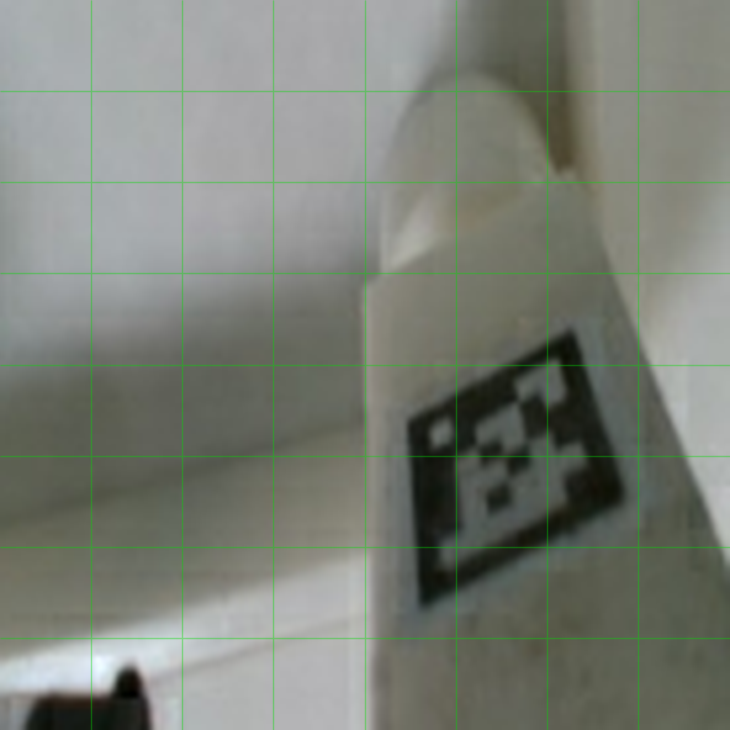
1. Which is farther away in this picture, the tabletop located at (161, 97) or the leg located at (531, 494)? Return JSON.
{"result": "tabletop"}
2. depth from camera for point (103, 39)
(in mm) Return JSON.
{"result_mm": 144}
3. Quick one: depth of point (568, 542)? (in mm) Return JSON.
{"result_mm": 77}
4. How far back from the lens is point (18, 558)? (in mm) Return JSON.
{"result_mm": 160}
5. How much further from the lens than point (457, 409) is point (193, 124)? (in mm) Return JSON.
{"result_mm": 53}
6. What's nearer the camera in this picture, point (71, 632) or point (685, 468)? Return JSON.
{"result": "point (685, 468)"}
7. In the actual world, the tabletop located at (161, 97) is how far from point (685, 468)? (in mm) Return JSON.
{"result_mm": 100}
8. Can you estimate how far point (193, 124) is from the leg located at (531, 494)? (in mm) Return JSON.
{"result_mm": 86}
